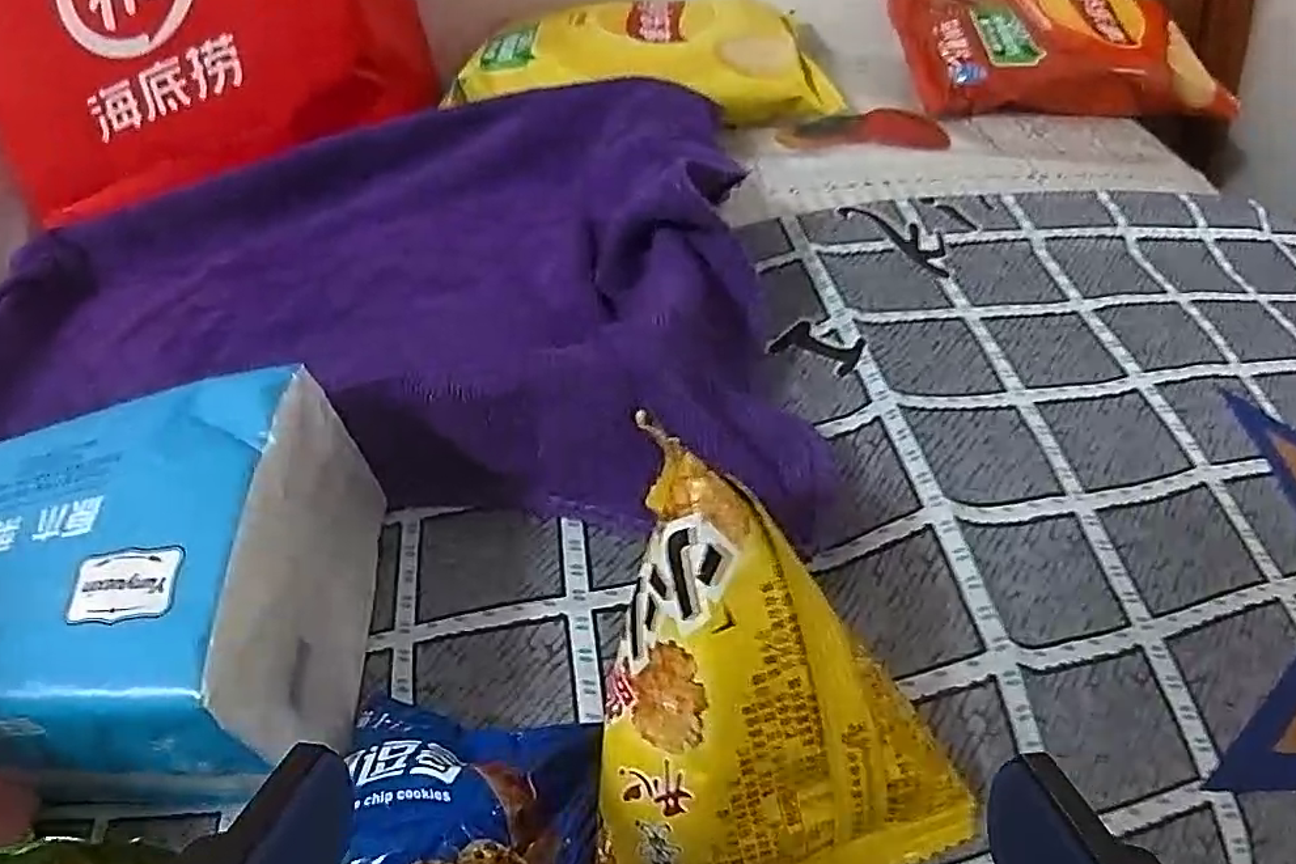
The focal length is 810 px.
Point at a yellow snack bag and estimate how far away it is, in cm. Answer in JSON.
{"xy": [773, 776], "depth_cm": 12.1}
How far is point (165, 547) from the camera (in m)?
0.13
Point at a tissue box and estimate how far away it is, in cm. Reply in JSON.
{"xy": [126, 606], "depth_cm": 12.2}
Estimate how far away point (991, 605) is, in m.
0.17
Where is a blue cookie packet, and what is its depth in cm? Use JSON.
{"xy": [474, 825], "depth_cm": 13.7}
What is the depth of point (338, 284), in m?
0.28
